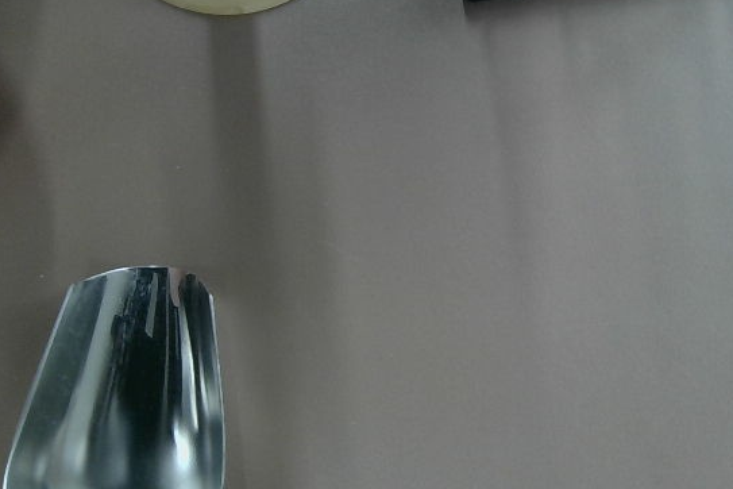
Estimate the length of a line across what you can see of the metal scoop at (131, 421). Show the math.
True size ≈ 8.8 cm
Edge pixels: (20, 421), (222, 421)
Size in the image = 222 − 20 = 202 px
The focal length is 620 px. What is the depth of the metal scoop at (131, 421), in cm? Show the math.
Distance = focal length × true size / size in the image = 620 × 8.8 / 202 = 27.0 cm
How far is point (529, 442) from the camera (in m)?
0.321
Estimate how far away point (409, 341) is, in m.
0.323
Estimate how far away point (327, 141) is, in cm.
32.8
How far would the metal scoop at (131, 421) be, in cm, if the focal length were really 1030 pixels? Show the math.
Distance = focal length × true size / size in the image = 1030 × 8.8 / 202 = 44.9 cm
